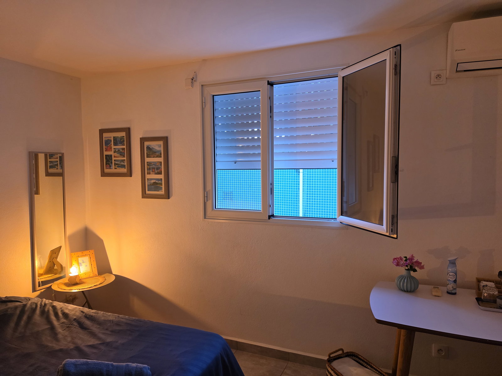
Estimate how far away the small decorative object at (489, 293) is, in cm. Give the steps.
Edges: (489, 286), (489, 302)
Actual size ~ 9.1 cm
Size in the image = 302 - 286 = 16 px
Focal length ~ 330 px
Distance from the camera = focal length * actual size / size in the image = 330 * 9.1 / 16 = 187.7 cm
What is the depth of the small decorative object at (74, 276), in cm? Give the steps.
Edges: (75, 265), (71, 284)
Actual size ~ 17.0 cm
Size in the image = sqrt((75 - 71)**2 + (284 - 265)**2) = 19 px
Distance from the camera = focal length * actual size / size in the image = 330 * 17.0 / 19 = 295.3 cm
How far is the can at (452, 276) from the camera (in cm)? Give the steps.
Edges: (452, 257), (451, 294)
Actual size ~ 22.6 cm
Size in the image = sqrt((452 - 451)**2 + (294 - 257)**2) = 37 px
Distance from the camera = focal length * actual size / size in the image = 330 * 22.6 / 37 = 201.6 cm
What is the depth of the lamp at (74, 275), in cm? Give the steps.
Edges: (75, 265), (71, 284)
Actual size ~ 17.0 cm
Size in the image = sqrt((75 - 71)**2 + (284 - 265)**2) = 19 px
Distance from the camera = focal length * actual size / size in the image = 330 * 17.0 / 19 = 295.3 cm
